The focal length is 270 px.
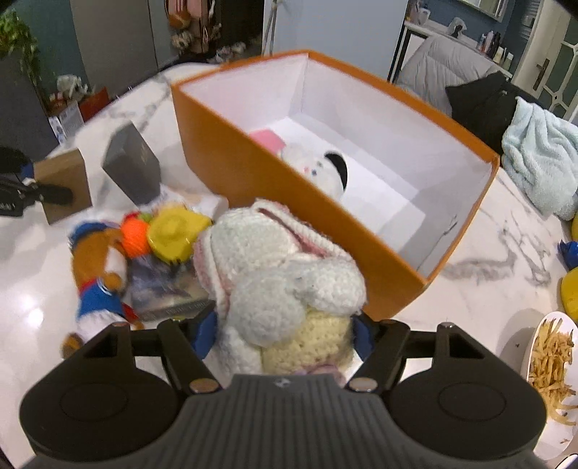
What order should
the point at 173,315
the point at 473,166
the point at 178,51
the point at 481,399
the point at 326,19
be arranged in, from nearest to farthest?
the point at 481,399
the point at 173,315
the point at 473,166
the point at 326,19
the point at 178,51

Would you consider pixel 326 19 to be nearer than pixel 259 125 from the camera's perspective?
No

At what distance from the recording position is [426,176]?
0.308 metres

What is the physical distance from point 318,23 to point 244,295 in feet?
6.280

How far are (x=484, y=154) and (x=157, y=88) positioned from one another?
59.8 centimetres

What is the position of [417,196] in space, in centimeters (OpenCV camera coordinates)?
(17.6, -6.1, 32.4)

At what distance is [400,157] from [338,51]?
1.641 meters

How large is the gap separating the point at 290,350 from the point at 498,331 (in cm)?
28.8

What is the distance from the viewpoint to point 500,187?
0.375 metres

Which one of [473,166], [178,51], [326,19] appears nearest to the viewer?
[473,166]

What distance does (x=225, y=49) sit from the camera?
2.335 metres

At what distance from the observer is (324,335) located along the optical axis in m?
0.104

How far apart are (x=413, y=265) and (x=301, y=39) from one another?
1.851 meters

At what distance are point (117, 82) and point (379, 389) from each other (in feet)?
8.802

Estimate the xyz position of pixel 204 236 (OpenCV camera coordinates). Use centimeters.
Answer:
(-4.4, -0.4, 14.7)

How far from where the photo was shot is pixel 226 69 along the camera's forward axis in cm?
26.7

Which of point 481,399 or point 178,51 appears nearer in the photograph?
point 481,399

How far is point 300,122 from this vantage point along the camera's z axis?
1.299ft

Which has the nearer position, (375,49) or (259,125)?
(259,125)

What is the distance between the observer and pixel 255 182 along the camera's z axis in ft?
0.684

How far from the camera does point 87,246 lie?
189 mm

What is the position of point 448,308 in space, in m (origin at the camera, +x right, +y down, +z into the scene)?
(0.176, 0.070, 0.247)

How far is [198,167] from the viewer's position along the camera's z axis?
0.988 feet
